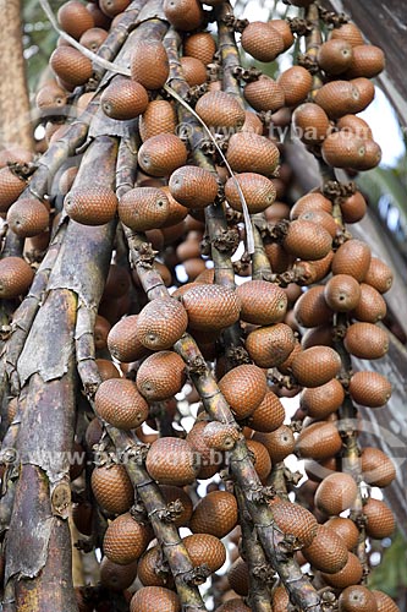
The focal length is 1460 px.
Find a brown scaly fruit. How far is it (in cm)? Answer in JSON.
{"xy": [210, 307], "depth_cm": 128.5}
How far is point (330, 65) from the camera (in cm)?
168.1
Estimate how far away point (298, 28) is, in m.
1.699
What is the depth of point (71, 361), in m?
1.377
